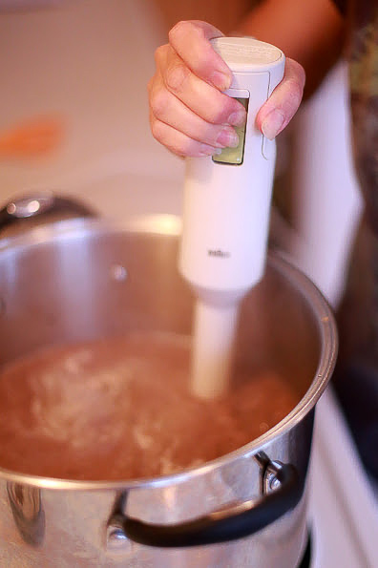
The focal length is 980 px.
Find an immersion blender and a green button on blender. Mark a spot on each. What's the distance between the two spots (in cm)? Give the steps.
Immersion blender: pixel (230, 215), depth: about 73.0 cm
Green button on blender: pixel (237, 151), depth: about 69.4 cm
Gap across the image: about 4.3 cm
Depth gap = 73.0 - 69.4 = 3.6 cm
Straight-line distance = sqrt(gap across the image^2 + depth gap^2) = sqrt(4.3^2 + 3.6^2) = 5.6 cm
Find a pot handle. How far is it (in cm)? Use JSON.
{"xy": [224, 516], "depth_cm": 63.0}
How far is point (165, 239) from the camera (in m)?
0.957
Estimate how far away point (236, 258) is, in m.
0.754
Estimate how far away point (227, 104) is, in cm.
65.0
